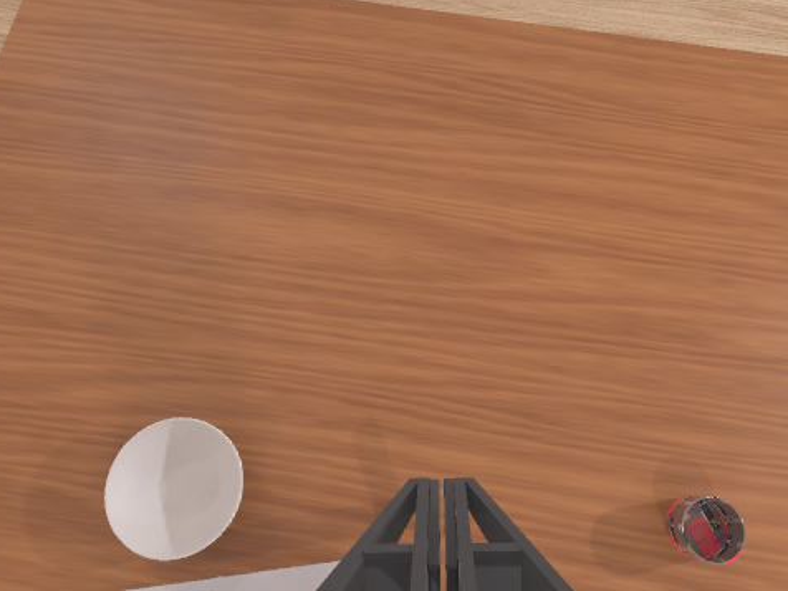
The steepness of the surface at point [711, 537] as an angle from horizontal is 0 degrees.
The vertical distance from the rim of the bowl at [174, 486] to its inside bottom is 1 inch.
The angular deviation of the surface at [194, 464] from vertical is 89 degrees.
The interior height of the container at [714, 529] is 1 inch.
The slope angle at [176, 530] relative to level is 36 degrees.
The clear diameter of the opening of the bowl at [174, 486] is 3 inches.
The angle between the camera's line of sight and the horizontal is 73 degrees.
